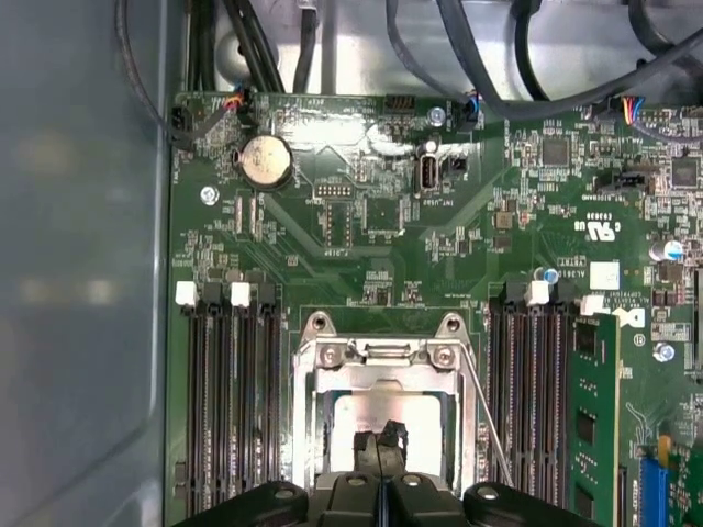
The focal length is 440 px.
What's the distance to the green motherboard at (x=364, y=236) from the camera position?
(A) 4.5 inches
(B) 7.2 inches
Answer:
B
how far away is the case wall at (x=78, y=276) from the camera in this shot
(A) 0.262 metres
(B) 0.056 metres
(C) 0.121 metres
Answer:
C
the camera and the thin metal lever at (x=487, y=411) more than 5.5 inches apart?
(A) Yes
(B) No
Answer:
A
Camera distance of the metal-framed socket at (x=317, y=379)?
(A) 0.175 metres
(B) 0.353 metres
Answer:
A
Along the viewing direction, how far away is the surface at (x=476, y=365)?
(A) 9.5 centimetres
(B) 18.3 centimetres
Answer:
B
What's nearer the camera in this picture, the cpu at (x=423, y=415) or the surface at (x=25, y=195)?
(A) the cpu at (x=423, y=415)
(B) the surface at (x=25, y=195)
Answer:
B
